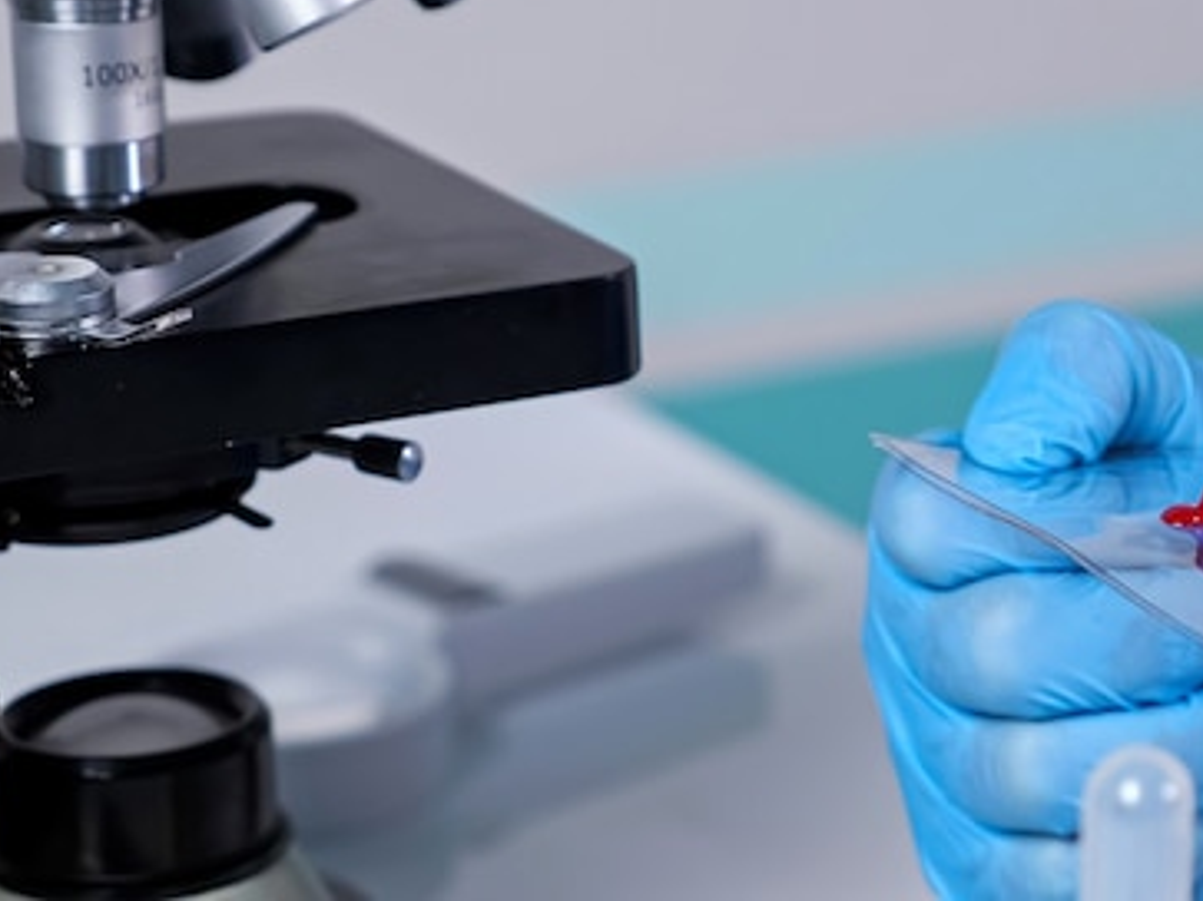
- the black knob @ (369, 455) overall length: 0.019 metres
- the black knob @ (369, 455) camera depth: 0.619 metres
